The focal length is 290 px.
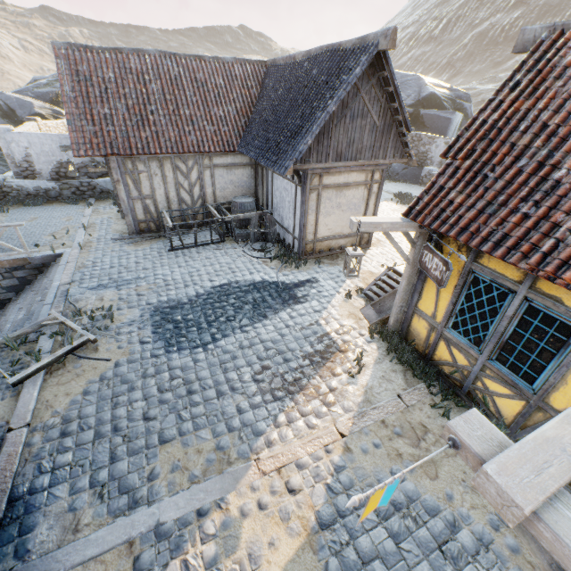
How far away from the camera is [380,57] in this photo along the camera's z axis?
24.1 feet

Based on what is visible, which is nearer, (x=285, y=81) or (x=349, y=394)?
(x=349, y=394)

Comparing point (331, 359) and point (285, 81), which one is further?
point (285, 81)

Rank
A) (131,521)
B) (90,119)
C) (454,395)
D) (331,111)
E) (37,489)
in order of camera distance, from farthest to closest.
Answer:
(90,119) > (331,111) > (454,395) > (37,489) > (131,521)

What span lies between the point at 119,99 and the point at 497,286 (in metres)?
12.5

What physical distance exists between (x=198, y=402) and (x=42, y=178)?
51.9ft

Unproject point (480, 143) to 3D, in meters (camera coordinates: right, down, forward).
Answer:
(3.31, -2.42, 4.85)

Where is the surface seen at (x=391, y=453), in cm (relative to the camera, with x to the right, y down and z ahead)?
(169, 269, 456)

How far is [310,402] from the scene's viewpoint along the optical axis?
5.29m

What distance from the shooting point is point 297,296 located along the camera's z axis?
8109 millimetres

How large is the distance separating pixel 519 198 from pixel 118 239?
38.4 ft

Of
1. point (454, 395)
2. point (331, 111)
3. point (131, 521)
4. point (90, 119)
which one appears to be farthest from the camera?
point (90, 119)

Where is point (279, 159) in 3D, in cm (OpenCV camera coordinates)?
(-17, -361, 816)

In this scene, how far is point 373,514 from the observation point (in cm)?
388

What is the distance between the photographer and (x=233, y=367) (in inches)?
233

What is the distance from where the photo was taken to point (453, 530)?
377 centimetres

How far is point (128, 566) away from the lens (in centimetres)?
338

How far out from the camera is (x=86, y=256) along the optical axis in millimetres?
9703

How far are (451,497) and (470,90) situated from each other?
5392cm

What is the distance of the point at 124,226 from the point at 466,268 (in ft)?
40.6

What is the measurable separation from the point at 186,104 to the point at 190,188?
307cm

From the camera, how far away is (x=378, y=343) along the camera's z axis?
262 inches

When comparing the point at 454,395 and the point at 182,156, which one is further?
the point at 182,156
